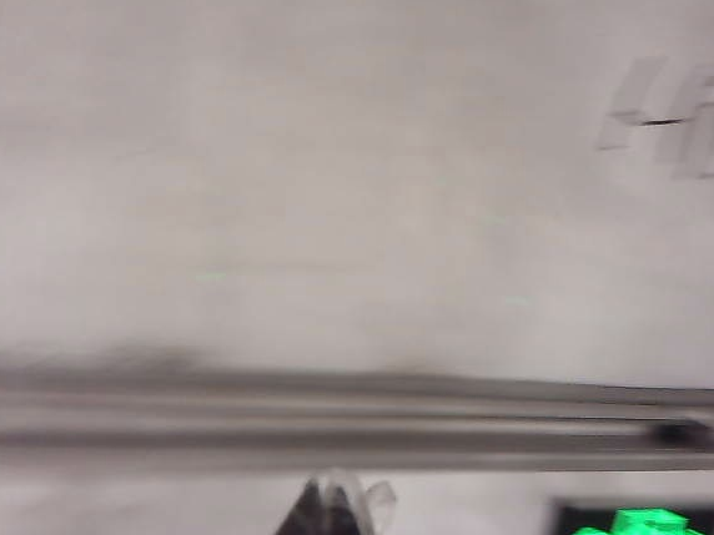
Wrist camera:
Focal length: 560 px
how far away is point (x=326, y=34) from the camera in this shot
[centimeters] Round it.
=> ~40 centimeters
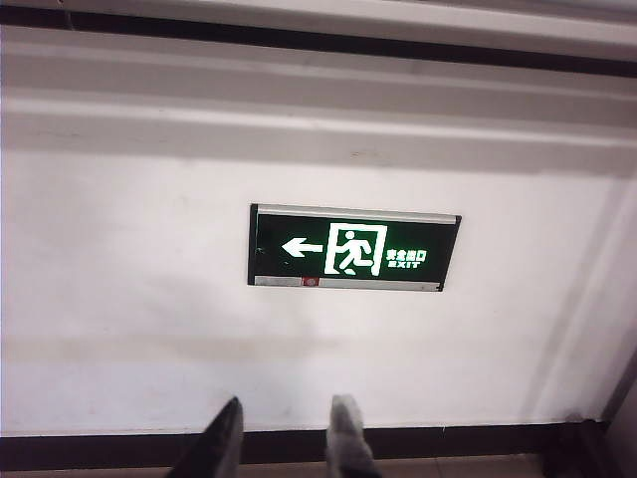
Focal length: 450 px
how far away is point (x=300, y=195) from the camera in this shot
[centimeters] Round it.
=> ~76 centimeters
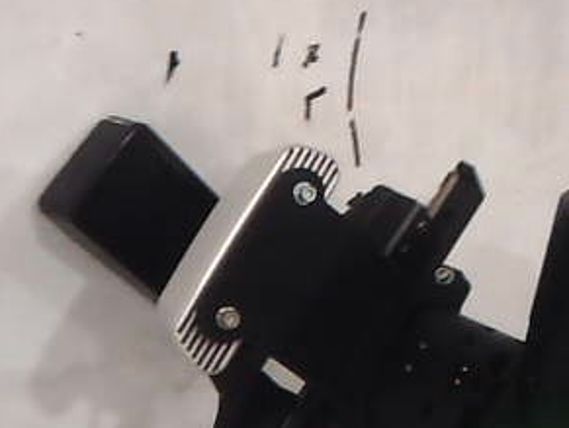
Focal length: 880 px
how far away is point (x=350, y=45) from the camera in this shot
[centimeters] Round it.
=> ~42 centimeters
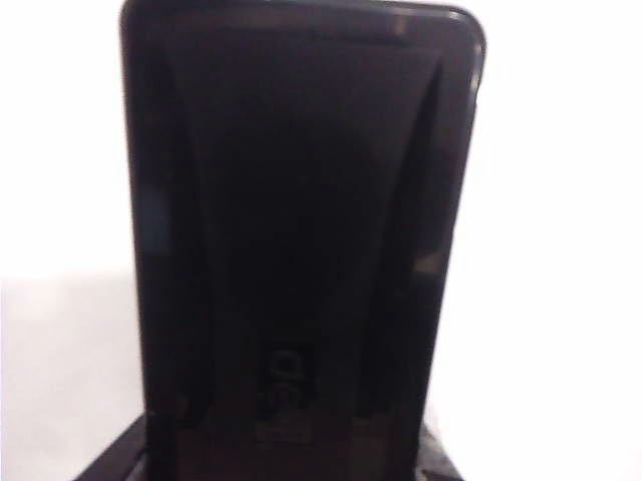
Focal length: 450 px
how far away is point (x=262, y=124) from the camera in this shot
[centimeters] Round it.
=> ~7 centimeters
